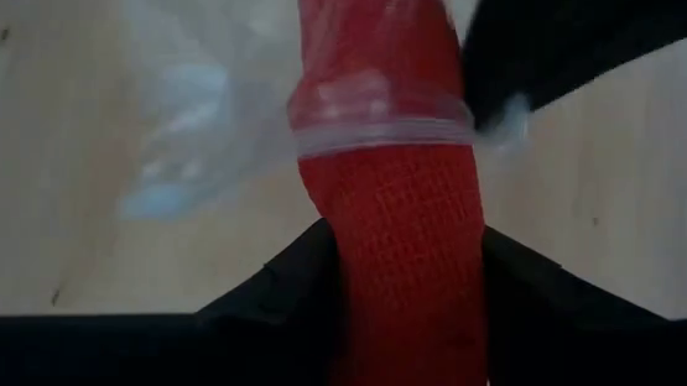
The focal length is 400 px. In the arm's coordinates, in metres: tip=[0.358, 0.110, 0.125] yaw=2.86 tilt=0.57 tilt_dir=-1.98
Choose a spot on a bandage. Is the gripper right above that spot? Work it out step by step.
Bandage: pixel (386, 213)
Going straight down, the gripper lands at: (399, 232)
Gap right in the image: about -0.007 m
Gap up in the image: about 0.003 m
Image right, in the arm's axes = (cos(yaw), sin(yaw)) = (cos(2.86), sin(2.86)) = (-0.961, 0.278)
Image up, in the arm's axes = (-sin(yaw), cos(yaw)) = (-0.278, -0.961)
Move = gap right * image right + gap up * image up = -0.007 * (-0.961, 0.278) + 0.003 * (-0.278, -0.961) = (0.006, -0.005) m
Target = tip + move = (0.358, 0.110) + (0.006, -0.005) = (0.364, 0.105) m
Distance to move = sqrt(0.006^2 + (-0.005)^2) = 0.008 m
Lined up (within 0.02 m)? 0.008 < 0.02, so yes
